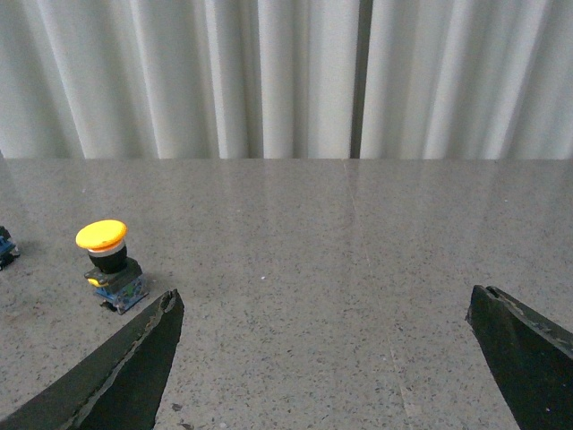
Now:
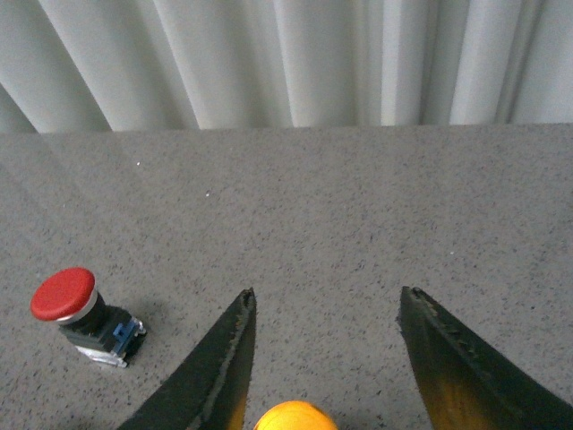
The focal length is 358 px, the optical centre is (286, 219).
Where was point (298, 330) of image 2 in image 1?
[133, 245]
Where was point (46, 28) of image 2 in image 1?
out of view
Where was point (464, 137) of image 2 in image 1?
[266, 163]
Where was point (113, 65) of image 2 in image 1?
[14, 104]
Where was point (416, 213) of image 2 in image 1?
[224, 195]
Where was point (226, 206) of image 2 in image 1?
[97, 195]
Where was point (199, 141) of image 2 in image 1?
[82, 164]
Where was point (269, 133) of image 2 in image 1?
[139, 160]
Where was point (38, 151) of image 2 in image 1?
out of view
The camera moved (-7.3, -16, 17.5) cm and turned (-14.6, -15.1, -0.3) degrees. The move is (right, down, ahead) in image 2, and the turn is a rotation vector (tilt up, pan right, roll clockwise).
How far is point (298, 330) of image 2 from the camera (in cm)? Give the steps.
Match in image 1: (133, 245)
Lens distortion: small
Without the rotation = (133, 245) rotated by (14.6, 15.1, 0.3) degrees = (235, 153)
Disparity in y = 153 - 330 = -177 px
Pixels from centre = 153 - 219 = -66 px
Depth = (focal length · move down - pixels from centre · move ahead) / disparity = (358 · (-16) - (-66) · 17.5) / (-177) = (-5728 - (-1155)) / (-177) = -4573 / (-177) = 25.8 cm
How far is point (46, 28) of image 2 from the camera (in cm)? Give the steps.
Match in image 1: out of view, so can't triangulate
Estimated depth ≈ 47.9 cm
